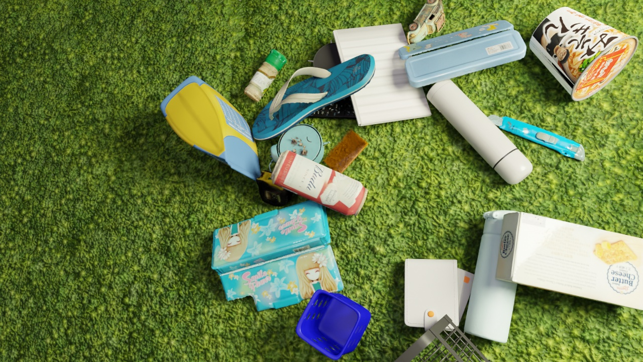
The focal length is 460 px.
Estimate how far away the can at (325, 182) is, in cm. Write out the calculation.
Opposite edges: (275, 164), (363, 203)
True size across the line of sight ≈ 17.4 cm
Apparent size = √((363 - 275)² + (203 - 164)²) = 96 px
Depth = focal length · true size / apparent size = 460 · 17.4 / 96 = 83.4 cm
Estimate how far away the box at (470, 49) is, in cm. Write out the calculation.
Opposite edges: (405, 69), (521, 37)
True size across the line of sight ≈ 22.0 cm
Apparent size = √((521 - 405)² + (69 - 37)²) = 120 px
Depth = focal length · true size / apparent size = 460 · 22.0 / 120 = 84.3 cm
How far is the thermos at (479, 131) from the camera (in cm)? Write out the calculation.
Opposite edges: (434, 84), (524, 178)
True size across the line of sight ≈ 22.8 cm
Apparent size = √((524 - 434)² + (178 - 84)²) = 130 px
Depth = focal length · true size / apparent size = 460 · 22.8 / 130 = 80.7 cm
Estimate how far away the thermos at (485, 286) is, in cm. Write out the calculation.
Opposite edges: (507, 210), (485, 338)
True size across the line of sight ≈ 20.9 cm
Apparent size = √((507 - 485)² + (338 - 210)²) = 130 px
Depth = focal length · true size / apparent size = 460 · 20.9 / 130 = 74.0 cm
